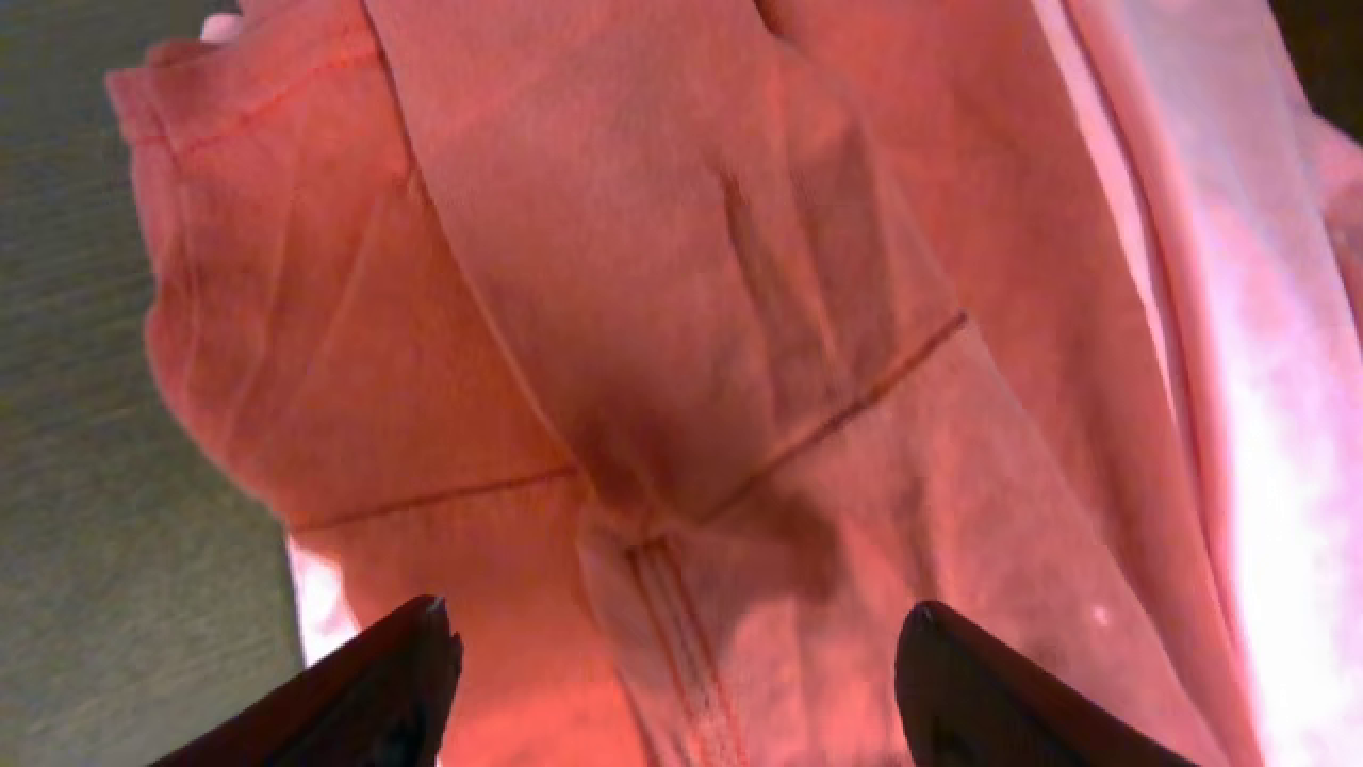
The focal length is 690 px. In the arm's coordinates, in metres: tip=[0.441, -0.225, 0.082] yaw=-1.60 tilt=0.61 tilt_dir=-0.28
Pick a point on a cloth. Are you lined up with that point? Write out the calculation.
Cloth: at (665, 344)
Going straight down, the gripper lands at: (651, 608)
Gap right in the image ≈ 0.001 m
Gap up in the image ≈ 0.044 m
Image right, in the arm's axes = (cos(yaw), sin(yaw)) = (cos(-1.60), sin(-1.60)) = (-0.029, -1.000)
Image up, in the arm's axes = (-sin(yaw), cos(yaw)) = (1.000, -0.029)
Move = gap right · image right + gap up · image up = 0.001 · (-0.029, -1.000) + 0.044 · (1.000, -0.029) = (0.044, -0.002) m
New position = tip + move = (0.441, -0.225) + (0.044, -0.002) = (0.485, -0.227) m
Distance to move = √(0.044² + (-0.002)²) = 0.044 m
Lined up (within 0.02 m)? 0.044 ≥ 0.02, so no
